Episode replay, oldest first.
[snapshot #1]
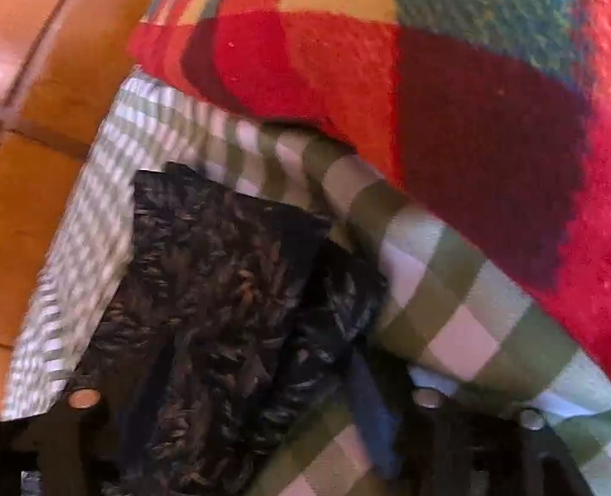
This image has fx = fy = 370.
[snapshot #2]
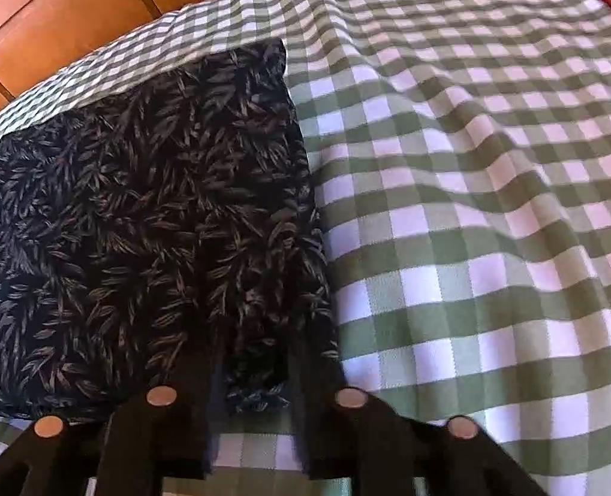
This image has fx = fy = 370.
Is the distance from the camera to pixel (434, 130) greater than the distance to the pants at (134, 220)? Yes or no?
yes
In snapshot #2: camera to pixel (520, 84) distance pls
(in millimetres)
193
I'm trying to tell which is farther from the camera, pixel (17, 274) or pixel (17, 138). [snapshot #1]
pixel (17, 274)
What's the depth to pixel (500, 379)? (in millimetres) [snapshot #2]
116
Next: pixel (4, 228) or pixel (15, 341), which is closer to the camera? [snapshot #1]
pixel (4, 228)
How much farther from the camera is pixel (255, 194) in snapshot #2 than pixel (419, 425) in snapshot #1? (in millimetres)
73
